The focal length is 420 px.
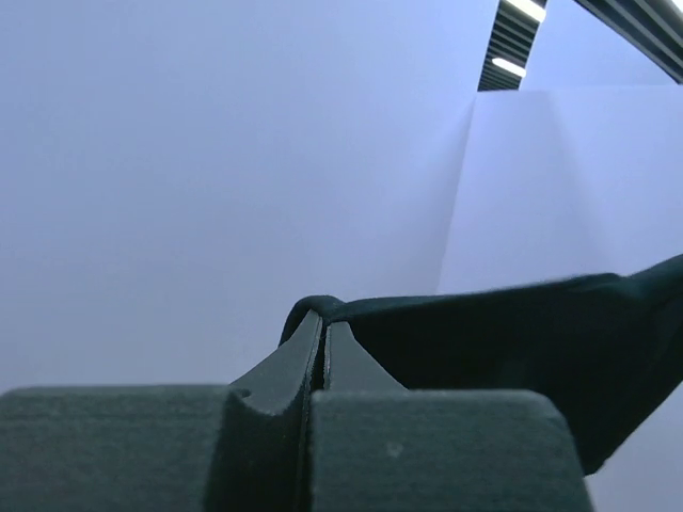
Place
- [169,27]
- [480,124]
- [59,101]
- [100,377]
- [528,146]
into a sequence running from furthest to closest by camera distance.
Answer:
[480,124]
[528,146]
[100,377]
[169,27]
[59,101]

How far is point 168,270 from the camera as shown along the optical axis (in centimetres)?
68.8

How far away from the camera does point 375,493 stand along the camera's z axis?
0.029 meters

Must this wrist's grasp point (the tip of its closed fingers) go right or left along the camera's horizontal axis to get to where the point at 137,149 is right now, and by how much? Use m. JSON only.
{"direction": "left", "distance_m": 0.298}

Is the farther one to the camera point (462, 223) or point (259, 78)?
point (462, 223)

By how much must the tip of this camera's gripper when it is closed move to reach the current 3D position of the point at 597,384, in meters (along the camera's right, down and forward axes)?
(0.145, 0.051, 0.078)

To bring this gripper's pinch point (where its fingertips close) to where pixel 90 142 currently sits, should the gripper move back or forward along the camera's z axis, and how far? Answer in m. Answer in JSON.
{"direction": "forward", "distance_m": 0.421}

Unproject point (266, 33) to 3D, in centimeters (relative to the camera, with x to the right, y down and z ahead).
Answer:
(-12.6, -36.8, 66.6)

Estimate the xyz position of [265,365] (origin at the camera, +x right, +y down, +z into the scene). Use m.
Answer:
(-0.017, 0.022, 0.090)

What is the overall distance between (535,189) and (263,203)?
577 mm

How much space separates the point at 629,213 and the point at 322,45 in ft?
2.075

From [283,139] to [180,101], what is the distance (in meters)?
0.181

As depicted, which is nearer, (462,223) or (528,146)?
(528,146)

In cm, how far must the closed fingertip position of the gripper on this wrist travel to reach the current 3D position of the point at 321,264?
72.3

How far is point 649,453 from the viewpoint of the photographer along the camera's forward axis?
753 millimetres

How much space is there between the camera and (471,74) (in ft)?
3.150

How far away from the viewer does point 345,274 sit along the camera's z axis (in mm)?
919

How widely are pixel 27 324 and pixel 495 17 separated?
1.114m

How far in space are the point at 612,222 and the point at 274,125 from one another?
0.649m

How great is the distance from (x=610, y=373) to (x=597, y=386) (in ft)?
0.035

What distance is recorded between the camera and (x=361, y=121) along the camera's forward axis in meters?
0.825

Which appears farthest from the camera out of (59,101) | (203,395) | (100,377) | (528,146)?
(528,146)

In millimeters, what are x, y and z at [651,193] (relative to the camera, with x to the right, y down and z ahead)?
(542, -121, 729)

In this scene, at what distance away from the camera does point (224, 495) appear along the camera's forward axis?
37mm

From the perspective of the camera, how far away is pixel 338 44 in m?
0.746

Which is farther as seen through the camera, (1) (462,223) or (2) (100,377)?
(1) (462,223)

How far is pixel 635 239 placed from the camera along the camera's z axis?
753 millimetres
